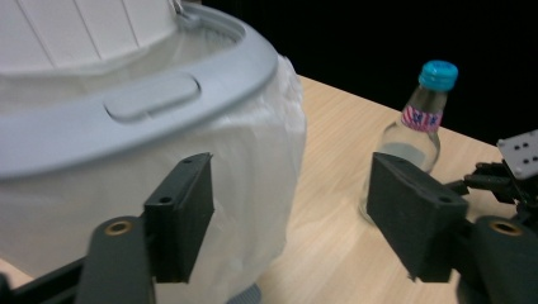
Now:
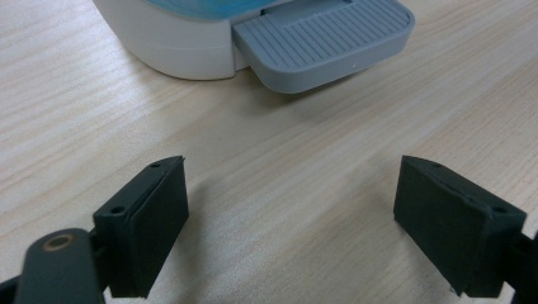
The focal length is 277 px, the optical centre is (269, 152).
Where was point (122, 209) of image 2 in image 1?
on the gripper
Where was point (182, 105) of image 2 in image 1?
out of view
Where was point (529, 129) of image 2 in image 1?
out of view
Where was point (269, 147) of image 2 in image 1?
out of view
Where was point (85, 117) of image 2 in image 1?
out of view
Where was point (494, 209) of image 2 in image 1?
on the gripper
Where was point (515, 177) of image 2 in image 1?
out of view
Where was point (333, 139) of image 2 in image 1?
out of view
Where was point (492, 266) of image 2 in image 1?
on the gripper
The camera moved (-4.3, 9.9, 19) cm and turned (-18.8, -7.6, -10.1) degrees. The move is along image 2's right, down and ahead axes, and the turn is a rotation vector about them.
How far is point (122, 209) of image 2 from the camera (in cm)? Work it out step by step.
Match in image 1: it moves with the camera, so can't triangulate
Depth by eye ≈ 6.2 cm
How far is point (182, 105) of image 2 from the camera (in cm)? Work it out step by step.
Match in image 1: out of view, so can't triangulate
Depth by eye ≈ 13.1 cm
